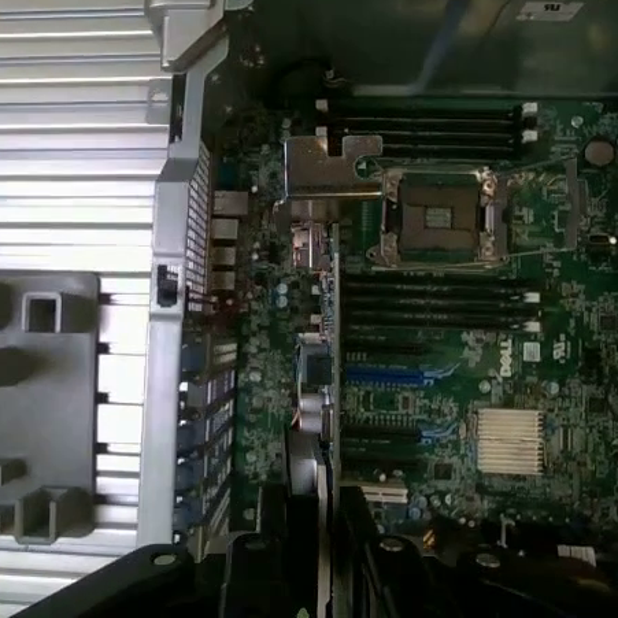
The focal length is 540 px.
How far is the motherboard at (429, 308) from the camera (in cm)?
39.0
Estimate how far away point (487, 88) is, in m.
0.386
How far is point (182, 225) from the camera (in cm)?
25.4
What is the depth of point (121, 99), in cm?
44.3
